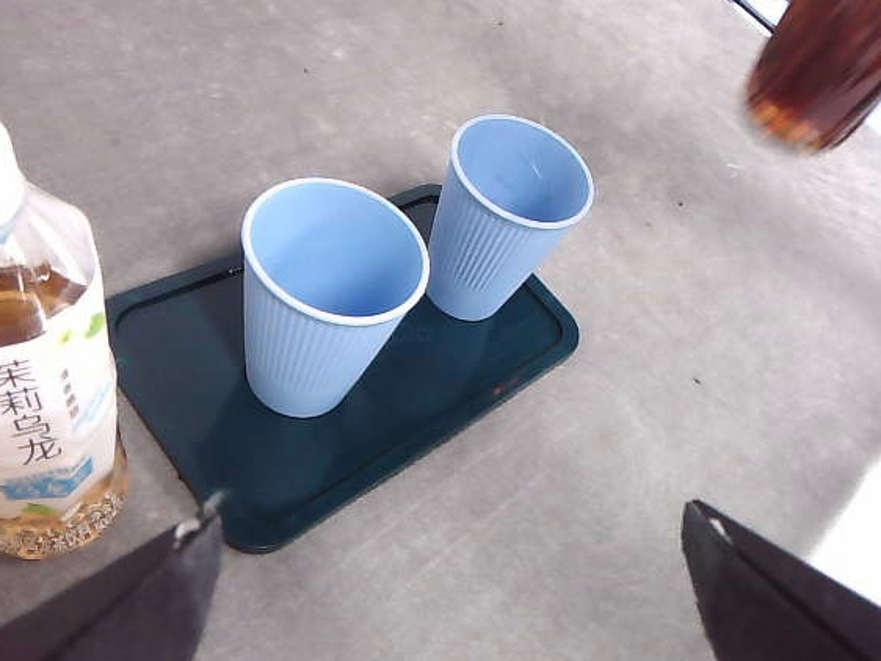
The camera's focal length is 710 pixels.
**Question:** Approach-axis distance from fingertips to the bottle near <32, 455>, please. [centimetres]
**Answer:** The bottle near <32, 455> is 10.4 cm ahead.

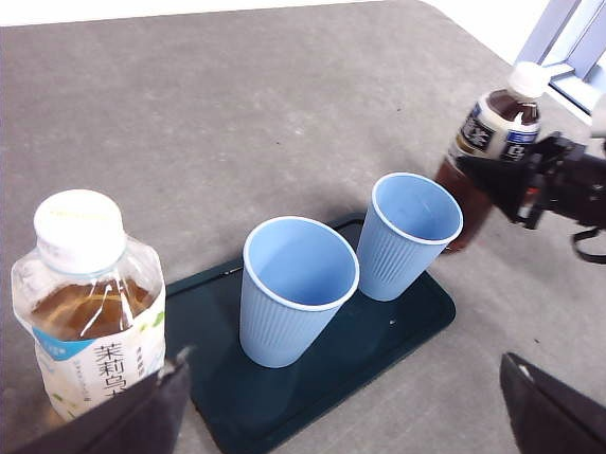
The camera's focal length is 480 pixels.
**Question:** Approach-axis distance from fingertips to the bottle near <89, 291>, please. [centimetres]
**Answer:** The bottle near <89, 291> is 7.9 cm ahead.

